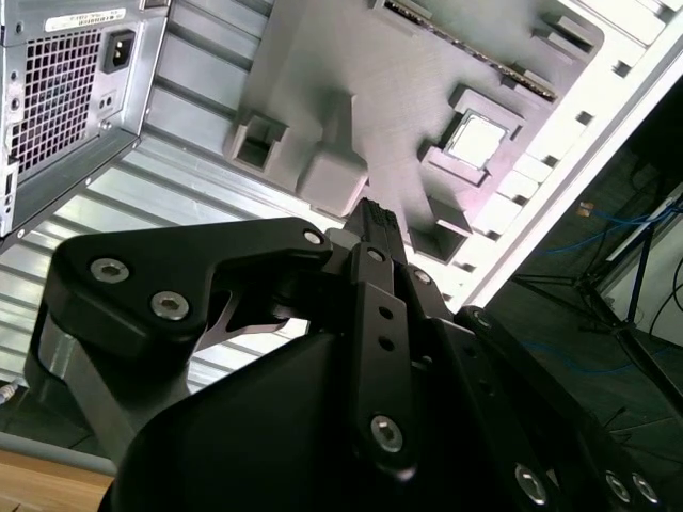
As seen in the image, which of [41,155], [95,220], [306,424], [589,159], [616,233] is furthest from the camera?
[616,233]

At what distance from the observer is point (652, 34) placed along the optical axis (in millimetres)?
297

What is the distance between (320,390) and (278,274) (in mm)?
41

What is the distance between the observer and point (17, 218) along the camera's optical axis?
0.683 ft

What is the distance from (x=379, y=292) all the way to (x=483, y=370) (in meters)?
0.029

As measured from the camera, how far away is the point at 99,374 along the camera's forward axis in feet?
0.226

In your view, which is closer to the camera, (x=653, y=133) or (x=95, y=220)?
(x=95, y=220)

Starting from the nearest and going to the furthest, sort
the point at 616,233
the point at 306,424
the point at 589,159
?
the point at 306,424, the point at 589,159, the point at 616,233

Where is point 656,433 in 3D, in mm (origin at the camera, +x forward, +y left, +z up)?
(1954, -1478, -843)

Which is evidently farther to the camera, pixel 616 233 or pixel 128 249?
pixel 616 233

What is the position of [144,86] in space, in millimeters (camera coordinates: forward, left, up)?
(309, 145, 123)

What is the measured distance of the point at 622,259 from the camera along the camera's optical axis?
1.259 m

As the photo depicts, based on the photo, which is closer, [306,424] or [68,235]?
[306,424]

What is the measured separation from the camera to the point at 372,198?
361mm

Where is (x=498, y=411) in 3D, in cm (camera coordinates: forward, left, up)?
(7.9, -3.0, -3.0)

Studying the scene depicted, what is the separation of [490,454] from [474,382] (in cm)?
1.8

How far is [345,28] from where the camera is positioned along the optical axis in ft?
0.956

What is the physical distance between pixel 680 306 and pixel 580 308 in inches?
11.27

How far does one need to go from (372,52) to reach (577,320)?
5.136 feet

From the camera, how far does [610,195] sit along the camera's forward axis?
1283 mm

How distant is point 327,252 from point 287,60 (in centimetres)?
23.3

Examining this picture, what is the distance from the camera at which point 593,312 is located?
1214 millimetres

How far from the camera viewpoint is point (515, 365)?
4.28 inches
